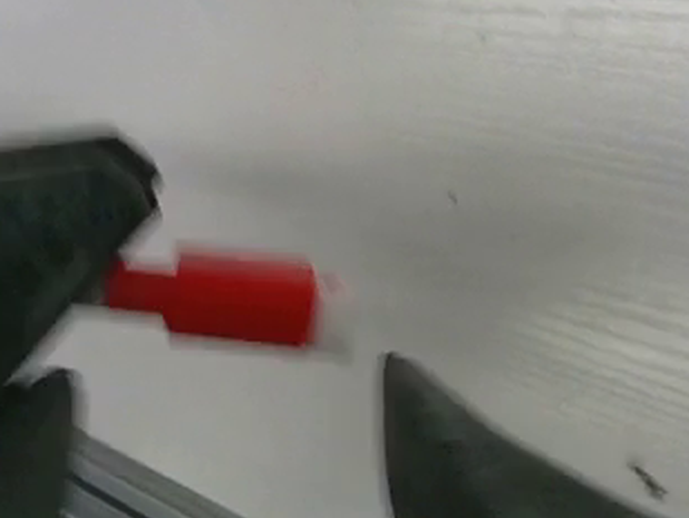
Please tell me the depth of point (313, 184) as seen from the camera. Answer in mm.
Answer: Estimated at 287 mm.
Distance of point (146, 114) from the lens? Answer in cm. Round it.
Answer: Roughly 33 cm from the viewpoint.
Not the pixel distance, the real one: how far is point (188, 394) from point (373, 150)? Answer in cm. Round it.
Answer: Around 12 cm.
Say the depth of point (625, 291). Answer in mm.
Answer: Maybe 236 mm.
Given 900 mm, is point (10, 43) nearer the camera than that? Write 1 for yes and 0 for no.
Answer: 1
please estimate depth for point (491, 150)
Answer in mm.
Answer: 251 mm, roughly.
